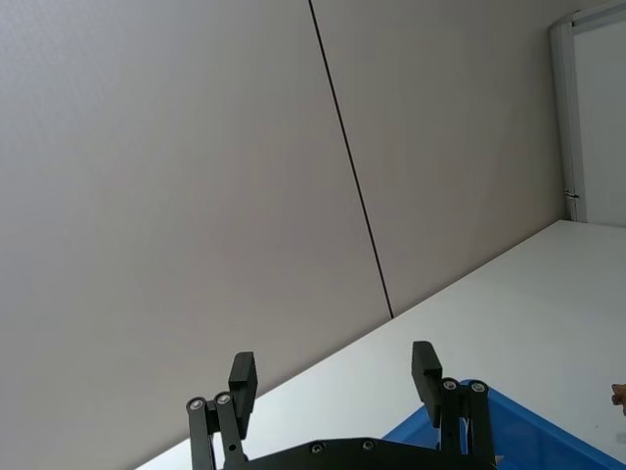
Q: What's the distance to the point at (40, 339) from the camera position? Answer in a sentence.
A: From the viewpoint of this photo, the point at (40, 339) is 406 mm away.
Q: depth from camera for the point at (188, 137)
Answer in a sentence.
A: The point at (188, 137) sits 441 mm from the camera.
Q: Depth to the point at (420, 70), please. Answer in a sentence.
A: The distance from the camera to the point at (420, 70) comes out to 565 mm.
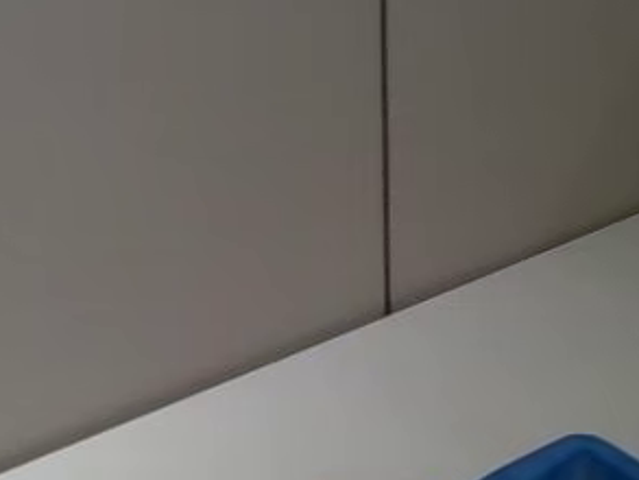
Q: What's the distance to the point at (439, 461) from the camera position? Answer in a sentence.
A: From the viewpoint of this photo, the point at (439, 461) is 477 mm away.
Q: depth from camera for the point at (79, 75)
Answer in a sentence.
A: The point at (79, 75) sits 447 mm from the camera.
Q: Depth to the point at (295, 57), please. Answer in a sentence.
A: The distance from the camera to the point at (295, 57) comes out to 517 mm.
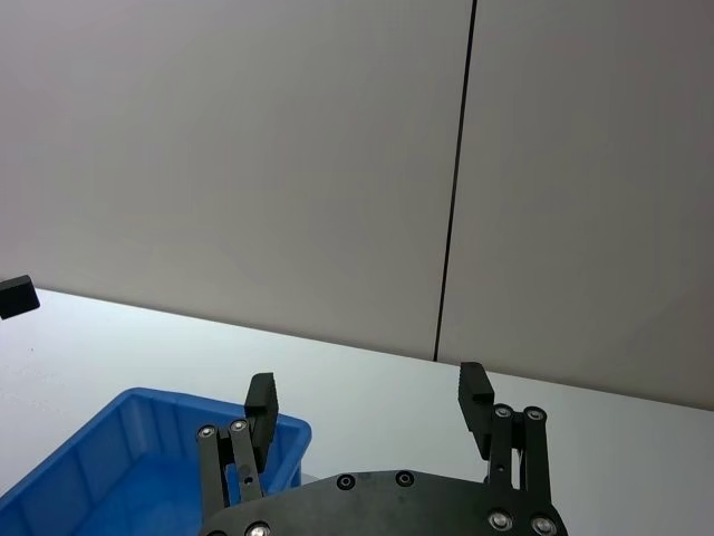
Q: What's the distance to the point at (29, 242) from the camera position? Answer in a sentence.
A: From the viewpoint of this photo, the point at (29, 242) is 737 mm away.
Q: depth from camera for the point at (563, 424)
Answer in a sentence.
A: The point at (563, 424) sits 468 mm from the camera.
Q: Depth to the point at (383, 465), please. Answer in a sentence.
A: The distance from the camera to the point at (383, 465) comes out to 416 mm.
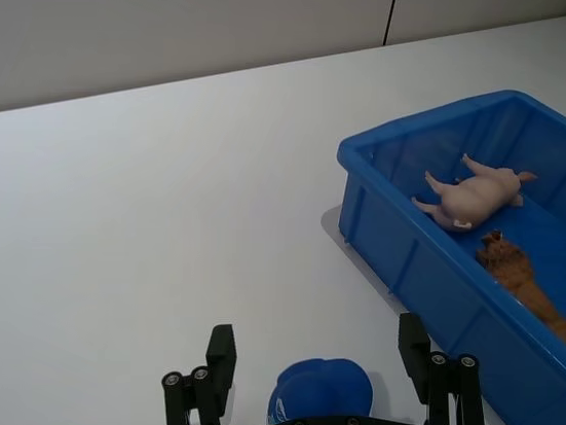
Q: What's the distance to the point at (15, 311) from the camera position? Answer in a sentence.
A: From the viewpoint of this photo, the point at (15, 311) is 231 mm away.
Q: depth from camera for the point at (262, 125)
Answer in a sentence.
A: The point at (262, 125) sits 372 mm from the camera.
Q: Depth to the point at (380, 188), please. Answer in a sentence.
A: The distance from the camera to the point at (380, 188) comes out to 212 mm.
